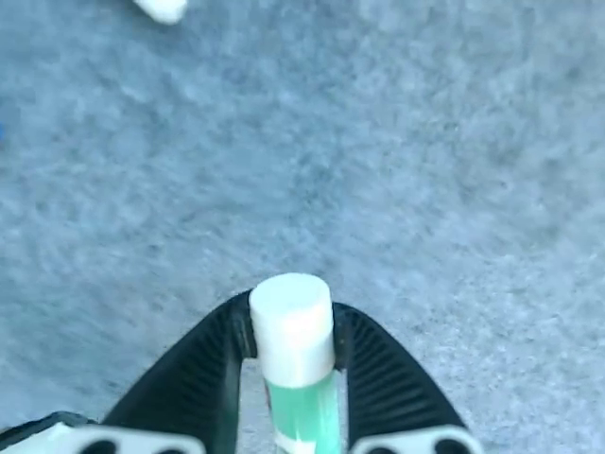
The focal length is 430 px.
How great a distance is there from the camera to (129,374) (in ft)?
0.55

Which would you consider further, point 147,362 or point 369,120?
point 147,362

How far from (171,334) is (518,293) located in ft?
0.41

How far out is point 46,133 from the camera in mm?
129

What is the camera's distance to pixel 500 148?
0.13 meters

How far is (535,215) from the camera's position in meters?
0.14

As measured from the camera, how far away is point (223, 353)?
0.10m

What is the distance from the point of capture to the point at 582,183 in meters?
0.13

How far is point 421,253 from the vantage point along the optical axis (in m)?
0.14

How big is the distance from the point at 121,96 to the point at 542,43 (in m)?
0.12

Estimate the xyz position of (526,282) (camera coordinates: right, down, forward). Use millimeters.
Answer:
(72, 19, 145)

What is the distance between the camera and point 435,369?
161 millimetres

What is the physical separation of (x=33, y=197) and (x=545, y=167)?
16.1cm

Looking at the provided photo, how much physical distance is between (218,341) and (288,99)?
0.07m

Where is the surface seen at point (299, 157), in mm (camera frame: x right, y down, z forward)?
(-4, -21, 130)

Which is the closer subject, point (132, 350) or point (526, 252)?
point (526, 252)

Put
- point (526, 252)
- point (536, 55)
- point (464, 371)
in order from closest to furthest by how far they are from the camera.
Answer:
point (536, 55) → point (526, 252) → point (464, 371)

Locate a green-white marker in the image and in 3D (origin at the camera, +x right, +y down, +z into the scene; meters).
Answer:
[298, 397], at (-0.004, 0.045, 0.114)
